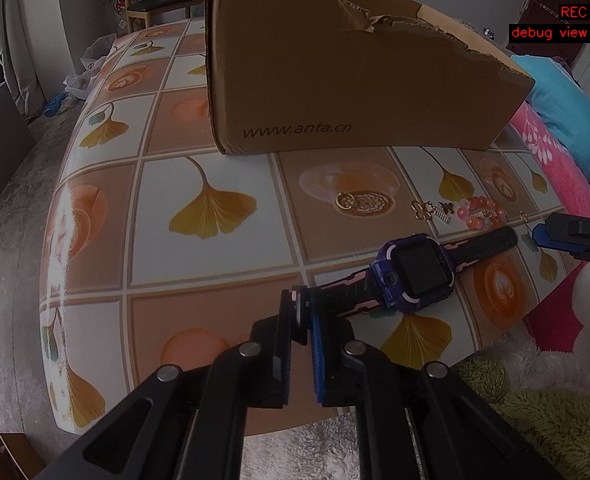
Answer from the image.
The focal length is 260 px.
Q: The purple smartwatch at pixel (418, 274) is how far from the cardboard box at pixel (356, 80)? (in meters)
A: 0.119 m.
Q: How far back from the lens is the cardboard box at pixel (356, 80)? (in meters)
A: 0.137 m.
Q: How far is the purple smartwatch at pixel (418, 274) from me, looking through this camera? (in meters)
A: 0.126 m.
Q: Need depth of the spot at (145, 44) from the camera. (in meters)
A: 0.272 m.
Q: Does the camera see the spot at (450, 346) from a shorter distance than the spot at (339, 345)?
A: No.
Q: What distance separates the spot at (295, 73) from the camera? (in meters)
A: 0.125 m.
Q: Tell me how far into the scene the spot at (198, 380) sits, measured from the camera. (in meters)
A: 0.071 m.
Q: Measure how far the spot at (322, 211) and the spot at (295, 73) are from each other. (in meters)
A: 0.085 m.
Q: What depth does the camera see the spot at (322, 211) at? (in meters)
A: 0.161 m.
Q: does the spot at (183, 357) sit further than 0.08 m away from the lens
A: Yes.
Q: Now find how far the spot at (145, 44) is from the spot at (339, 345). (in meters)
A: 0.459 m.
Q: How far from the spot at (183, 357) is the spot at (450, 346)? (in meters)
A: 0.148 m.
